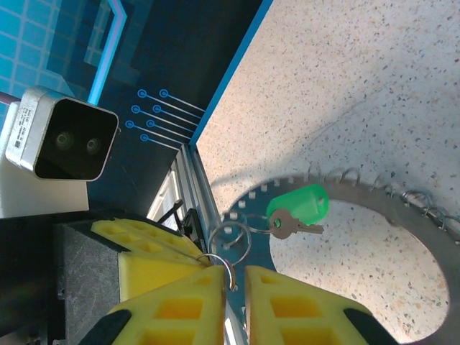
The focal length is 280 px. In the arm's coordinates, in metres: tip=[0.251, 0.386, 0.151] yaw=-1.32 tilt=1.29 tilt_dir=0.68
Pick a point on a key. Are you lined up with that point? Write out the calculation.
Key: at (283, 226)
Where the gripper would land if lowered vertically: (437, 315)
Offset right in the picture ≈ -0.024 m
Offset up in the picture ≈ 0.041 m
Picture right, in the arm's axes = (cos(yaw), sin(yaw)) = (cos(-1.32), sin(-1.32)) = (0.248, -0.969)
Picture up, in the arm's axes = (-sin(yaw), cos(yaw)) = (0.969, 0.248)
Move = offset right × picture right + offset up × picture up = -0.024 × (0.248, -0.969) + 0.041 × (0.969, 0.248) = (0.034, 0.033) m
Target = tip + move = (0.251, 0.386) + (0.034, 0.033) = (0.285, 0.419) m
Length of the move = √(0.034² + 0.033²) = 0.047 m
Lined up (within 0.02 m)? 0.047 ≥ 0.02, so no
